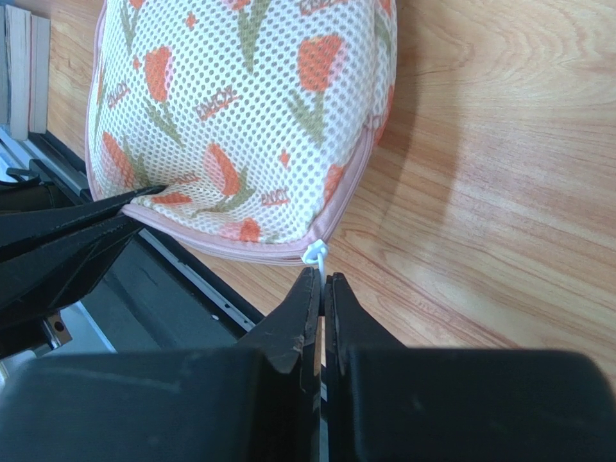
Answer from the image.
The depth of the spot at pixel (165, 408) is 3.2 cm.
Of the spot at pixel (227, 310) and the spot at pixel (319, 86), the one with the larger depth is the spot at pixel (227, 310).
The estimated distance from the spot at pixel (260, 175) to the spot at pixel (213, 88) is 3.9 cm.
Measured from the camera, the farther of the spot at pixel (260, 175) and the spot at pixel (67, 131) is the spot at pixel (67, 131).
The distance between the camera and the spot at pixel (561, 49) comes out to 13.5 cm.
